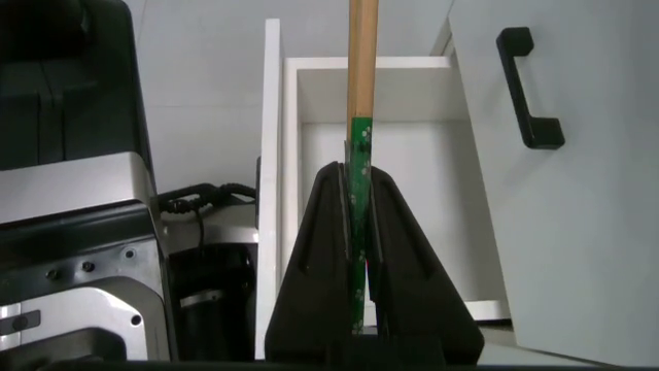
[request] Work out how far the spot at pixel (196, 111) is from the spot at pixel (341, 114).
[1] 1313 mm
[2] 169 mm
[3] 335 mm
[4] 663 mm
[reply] 4
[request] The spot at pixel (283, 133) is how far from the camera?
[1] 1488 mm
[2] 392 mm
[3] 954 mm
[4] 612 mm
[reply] 2
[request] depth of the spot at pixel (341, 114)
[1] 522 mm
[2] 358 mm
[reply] 1
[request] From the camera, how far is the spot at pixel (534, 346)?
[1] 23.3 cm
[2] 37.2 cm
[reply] 1
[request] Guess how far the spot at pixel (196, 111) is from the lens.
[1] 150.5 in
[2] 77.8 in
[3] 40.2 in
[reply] 3
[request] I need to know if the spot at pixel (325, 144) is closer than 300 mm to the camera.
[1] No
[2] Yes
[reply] 1
